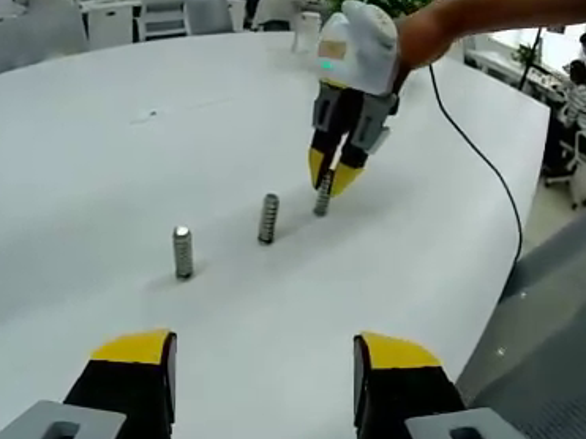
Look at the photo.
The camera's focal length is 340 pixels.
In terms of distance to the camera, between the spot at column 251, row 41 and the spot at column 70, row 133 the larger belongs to the spot at column 251, row 41.
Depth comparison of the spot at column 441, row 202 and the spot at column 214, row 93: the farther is the spot at column 214, row 93.
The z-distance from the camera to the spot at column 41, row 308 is twenty-three centimetres.
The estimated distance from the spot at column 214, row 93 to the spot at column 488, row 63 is three hundred twenty-two centimetres.
